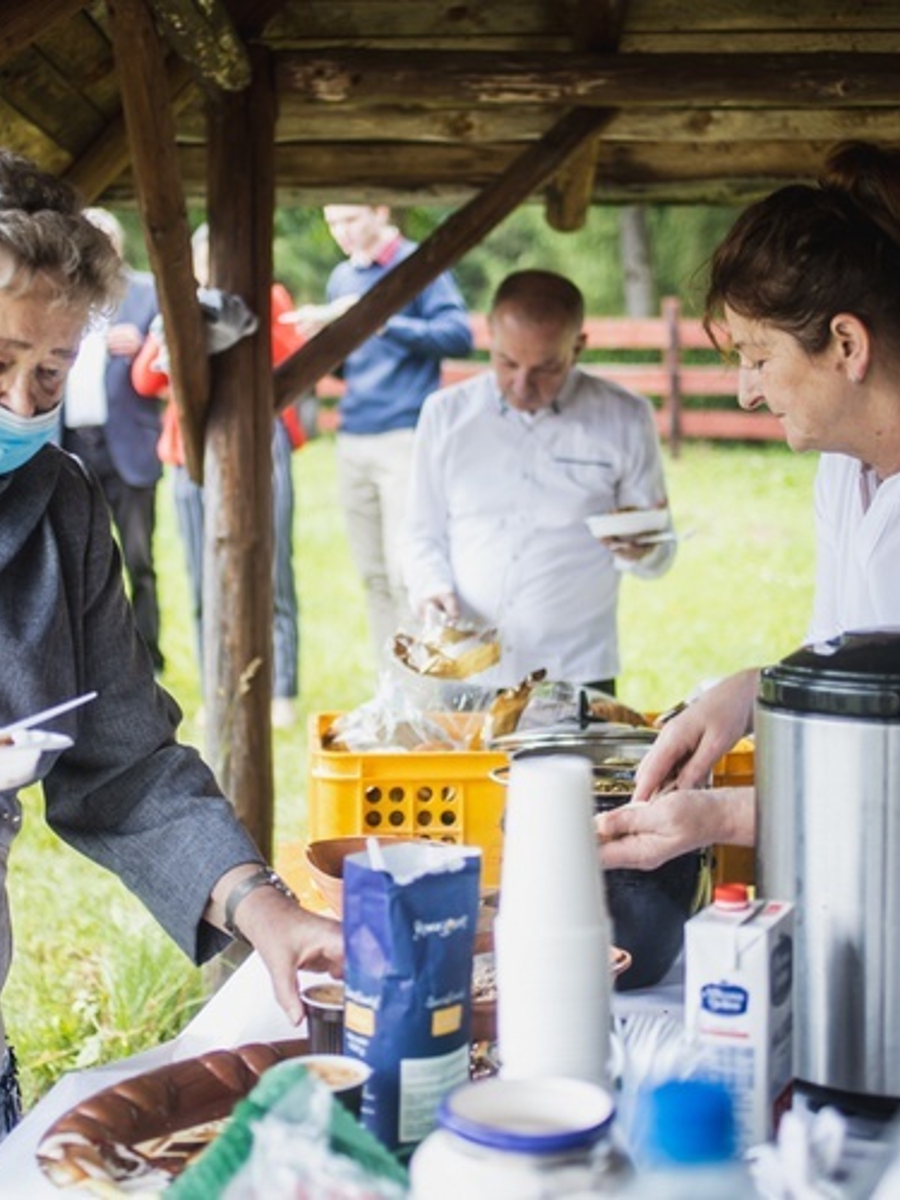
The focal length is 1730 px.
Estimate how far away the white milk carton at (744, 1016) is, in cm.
144.2
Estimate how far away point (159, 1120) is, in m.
1.559
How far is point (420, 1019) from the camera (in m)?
1.427
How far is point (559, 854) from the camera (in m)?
1.389
